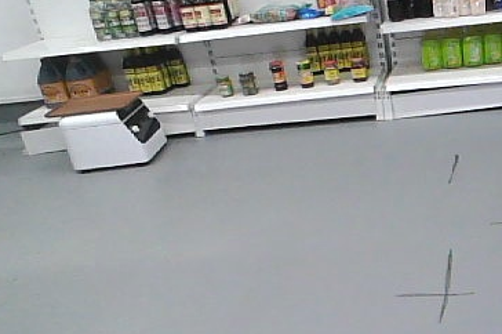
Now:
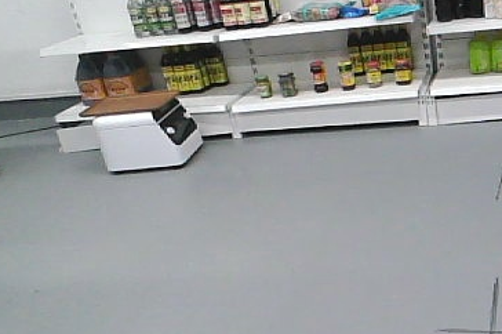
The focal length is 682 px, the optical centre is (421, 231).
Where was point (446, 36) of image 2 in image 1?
[398, 35]
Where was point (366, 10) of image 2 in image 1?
[322, 11]
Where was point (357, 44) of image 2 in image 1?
[315, 44]
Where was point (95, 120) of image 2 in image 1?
[61, 121]
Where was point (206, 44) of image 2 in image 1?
[167, 47]
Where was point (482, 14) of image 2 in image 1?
[431, 14]
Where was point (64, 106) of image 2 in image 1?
[24, 111]
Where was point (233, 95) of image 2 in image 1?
[195, 95]
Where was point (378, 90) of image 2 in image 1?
[336, 87]
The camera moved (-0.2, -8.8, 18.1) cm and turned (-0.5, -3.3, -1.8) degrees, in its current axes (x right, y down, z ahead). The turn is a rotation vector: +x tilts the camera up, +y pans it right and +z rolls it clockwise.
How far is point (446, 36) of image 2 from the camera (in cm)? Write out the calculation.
Match in image 1: (398, 35)
Lens distortion: small
With the camera's turn undone = (398, 35) rotated by (0.5, 3.3, 1.8) degrees = (444, 29)
Disparity in y = 29 − 36 = -7 px, too small to triangulate
Depth by eye ≈ 332.7 cm
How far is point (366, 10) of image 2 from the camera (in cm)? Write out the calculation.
Match in image 1: (322, 11)
Lens distortion: small
With the camera's turn undone = (322, 11) rotated by (0.5, 3.3, 1.8) degrees = (369, 3)
Disparity in y = 3 − 10 = -7 px, too small to triangulate
Depth by eye ≈ 311.0 cm
